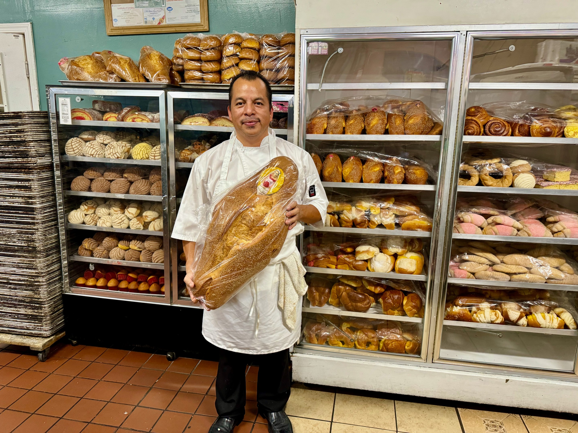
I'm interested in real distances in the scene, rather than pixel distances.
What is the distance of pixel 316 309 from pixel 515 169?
1401 mm

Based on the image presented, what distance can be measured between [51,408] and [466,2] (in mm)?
3109

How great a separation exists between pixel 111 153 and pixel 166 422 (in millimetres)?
1701

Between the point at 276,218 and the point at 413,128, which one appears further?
the point at 413,128

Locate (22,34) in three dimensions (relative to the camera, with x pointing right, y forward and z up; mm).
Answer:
(-2211, 3092, 1509)

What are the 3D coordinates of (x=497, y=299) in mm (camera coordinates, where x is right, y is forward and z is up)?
(1278, 2281, -509)

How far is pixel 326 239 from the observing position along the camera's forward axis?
2414 mm

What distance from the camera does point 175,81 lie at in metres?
2.51

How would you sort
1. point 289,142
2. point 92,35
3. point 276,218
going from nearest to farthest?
point 276,218, point 289,142, point 92,35

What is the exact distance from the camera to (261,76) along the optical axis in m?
1.77

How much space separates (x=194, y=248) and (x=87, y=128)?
1509 millimetres

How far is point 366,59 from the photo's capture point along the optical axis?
2.40 metres

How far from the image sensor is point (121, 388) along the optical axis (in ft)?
7.57

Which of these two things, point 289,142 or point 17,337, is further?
point 17,337

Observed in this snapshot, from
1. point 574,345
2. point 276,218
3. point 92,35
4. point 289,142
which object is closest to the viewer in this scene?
point 276,218

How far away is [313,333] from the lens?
2.43 m

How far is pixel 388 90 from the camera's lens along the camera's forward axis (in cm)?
235

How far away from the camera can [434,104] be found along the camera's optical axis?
2.43 metres

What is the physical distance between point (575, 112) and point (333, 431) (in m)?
2.16

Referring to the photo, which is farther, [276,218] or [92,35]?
[92,35]

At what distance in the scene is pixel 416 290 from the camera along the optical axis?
7.67ft

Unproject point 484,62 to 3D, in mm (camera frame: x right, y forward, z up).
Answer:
(1174, 2230, 923)

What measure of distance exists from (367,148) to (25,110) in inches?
118
